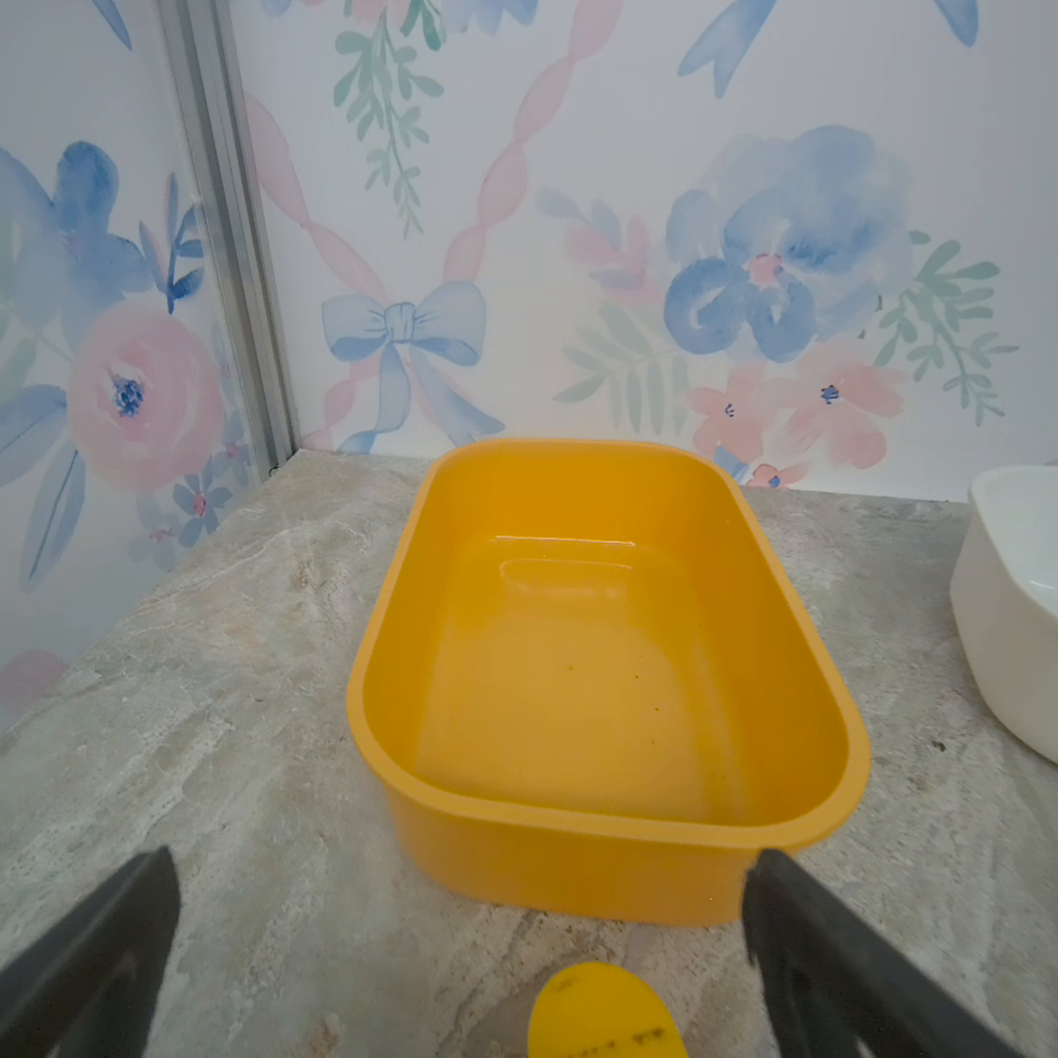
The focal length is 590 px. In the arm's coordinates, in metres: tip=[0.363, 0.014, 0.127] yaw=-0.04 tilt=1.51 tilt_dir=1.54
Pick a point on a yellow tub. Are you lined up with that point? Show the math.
Yellow tub: pixel (605, 721)
Going straight down, the gripper lands: below the image
Offset right in the image ≈ 0.065 m
Offset up in the image ≈ 0.138 m
Image right, in the arm's axes = (cos(yaw), sin(yaw)) = (cos(-0.04), sin(-0.04)) = (0.999, -0.040)
Image up, in the arm's axes = (-sin(yaw), cos(yaw)) = (0.040, 0.999)
Move = offset right × image right + offset up × image up = 0.065 × (0.999, -0.040) + 0.138 × (0.040, 0.999) = (0.070, 0.135) m
Goal = tip + move = (0.363, 0.014) + (0.070, 0.135) = (0.433, 0.149) m
Length of the move = √(0.070² + 0.135²) = 0.152 m
Lined up (within 0.02 m)? 0.152 ≥ 0.02, so no
